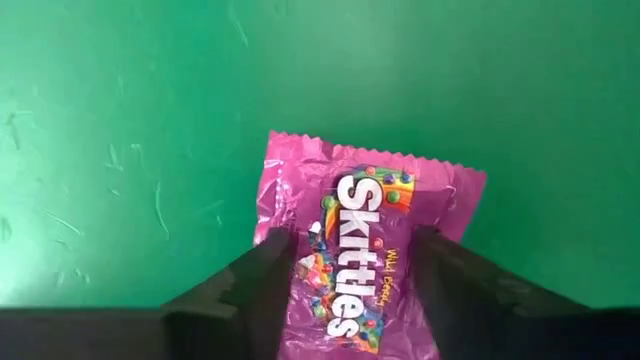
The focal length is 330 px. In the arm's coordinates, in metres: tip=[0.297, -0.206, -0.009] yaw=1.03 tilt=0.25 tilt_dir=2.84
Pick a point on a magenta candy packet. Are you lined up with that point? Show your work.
Magenta candy packet: pixel (352, 195)
Spot straight below the gripper: (352, 239)
Offset right in the image: about 0.000 m
Offset up in the image: about 0.017 m
Image right, in the arm's axes = (cos(yaw), sin(yaw)) = (cos(1.03), sin(1.03)) = (0.515, 0.857)
Image up, in the arm's axes = (-sin(yaw), cos(yaw)) = (-0.857, 0.515)
Move = offset right * image right + offset up * image up = 0.000 * (0.515, 0.857) + 0.017 * (-0.857, 0.515) = (-0.015, 0.009) m
New position = tip + move = (0.297, -0.206) + (-0.015, 0.009) = (0.282, -0.197) m
Length of the move = sqrt((-0.015)^2 + 0.009^2) = 0.017 m
Lined up (within 0.02 m)? 0.017 < 0.02, so yes
